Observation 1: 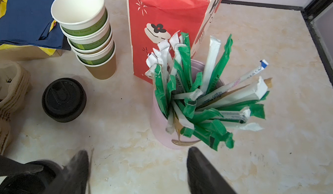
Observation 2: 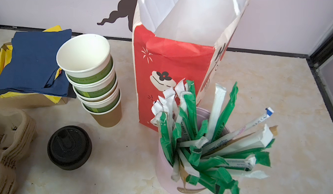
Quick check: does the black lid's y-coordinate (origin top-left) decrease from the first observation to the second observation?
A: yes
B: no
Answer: B: no
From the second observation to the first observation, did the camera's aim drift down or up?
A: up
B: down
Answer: B: down
